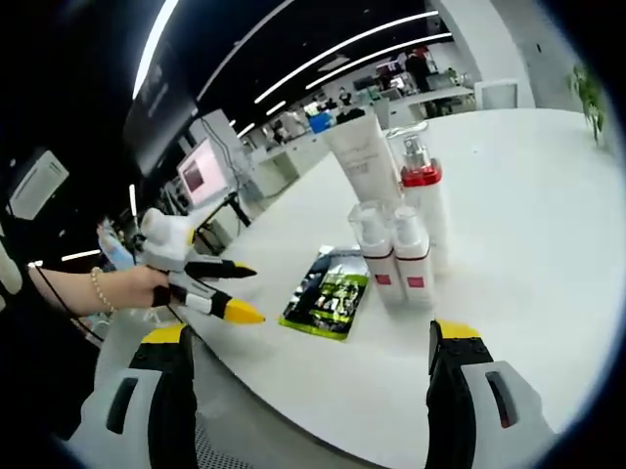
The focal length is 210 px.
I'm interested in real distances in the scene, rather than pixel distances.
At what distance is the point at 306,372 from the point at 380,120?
2284mm

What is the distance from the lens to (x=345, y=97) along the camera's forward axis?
4111 millimetres

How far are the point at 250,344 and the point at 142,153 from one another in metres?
1.00

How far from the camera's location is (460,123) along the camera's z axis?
56.8 cm

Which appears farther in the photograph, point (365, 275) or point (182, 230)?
point (365, 275)

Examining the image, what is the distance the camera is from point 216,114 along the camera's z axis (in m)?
3.50

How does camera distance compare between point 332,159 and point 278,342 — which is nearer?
point 278,342

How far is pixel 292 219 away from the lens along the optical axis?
22.46 inches

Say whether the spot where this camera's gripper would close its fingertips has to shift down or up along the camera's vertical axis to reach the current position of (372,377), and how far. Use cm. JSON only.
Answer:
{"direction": "down", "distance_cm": 8.1}

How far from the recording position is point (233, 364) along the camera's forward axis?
0.815 feet

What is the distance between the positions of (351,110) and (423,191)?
272.6cm

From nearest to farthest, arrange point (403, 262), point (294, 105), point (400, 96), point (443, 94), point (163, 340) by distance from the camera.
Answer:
1. point (163, 340)
2. point (403, 262)
3. point (443, 94)
4. point (400, 96)
5. point (294, 105)

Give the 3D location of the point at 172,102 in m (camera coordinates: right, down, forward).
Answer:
(-0.471, -0.461, 0.482)

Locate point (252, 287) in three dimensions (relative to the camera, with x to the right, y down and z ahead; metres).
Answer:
(-0.113, 0.102, 0.393)

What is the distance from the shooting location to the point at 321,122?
8.432 ft

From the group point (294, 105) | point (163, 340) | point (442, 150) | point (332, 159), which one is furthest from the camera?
point (294, 105)

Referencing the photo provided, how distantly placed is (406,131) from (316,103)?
17.448 ft

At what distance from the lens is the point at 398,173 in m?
0.17

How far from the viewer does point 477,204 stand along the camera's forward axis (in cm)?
25.0

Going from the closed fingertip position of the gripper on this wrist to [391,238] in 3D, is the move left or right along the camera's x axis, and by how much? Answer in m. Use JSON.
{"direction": "right", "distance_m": 0.056}

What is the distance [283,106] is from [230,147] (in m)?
2.00

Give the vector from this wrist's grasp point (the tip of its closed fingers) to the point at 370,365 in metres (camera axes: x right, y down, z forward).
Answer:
(0.048, 0.073, 0.043)

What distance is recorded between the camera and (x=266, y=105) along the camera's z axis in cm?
447.9

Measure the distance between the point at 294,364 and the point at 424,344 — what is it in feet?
0.48

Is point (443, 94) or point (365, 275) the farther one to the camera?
point (443, 94)

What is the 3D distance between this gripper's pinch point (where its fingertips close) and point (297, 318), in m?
0.16

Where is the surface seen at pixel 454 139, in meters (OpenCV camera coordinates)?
(0.449, -0.302, 0.477)
